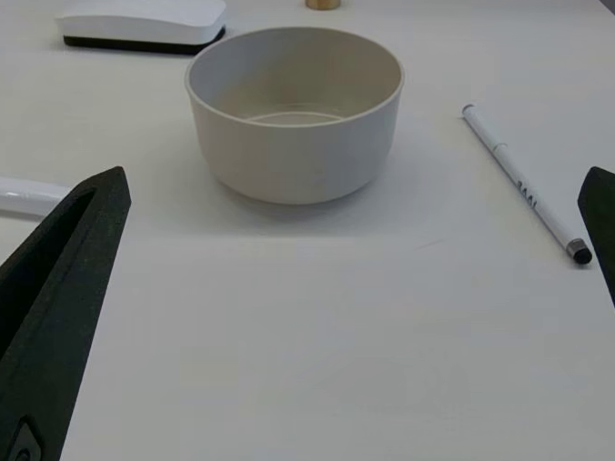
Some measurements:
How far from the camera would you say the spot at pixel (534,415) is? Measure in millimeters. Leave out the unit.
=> 194
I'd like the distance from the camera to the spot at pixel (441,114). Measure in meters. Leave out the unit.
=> 0.351
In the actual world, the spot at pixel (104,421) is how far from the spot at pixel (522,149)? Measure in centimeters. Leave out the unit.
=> 24.7
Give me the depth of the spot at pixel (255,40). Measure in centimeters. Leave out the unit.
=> 32.3
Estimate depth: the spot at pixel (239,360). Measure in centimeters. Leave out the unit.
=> 21.2
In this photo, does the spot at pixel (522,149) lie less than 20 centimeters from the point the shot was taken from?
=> No
